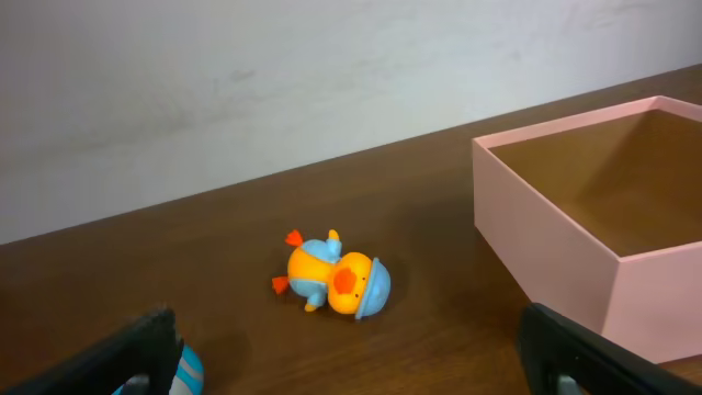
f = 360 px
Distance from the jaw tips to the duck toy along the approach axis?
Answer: about 16.2 centimetres
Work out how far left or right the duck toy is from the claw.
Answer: left by 0.6 centimetres
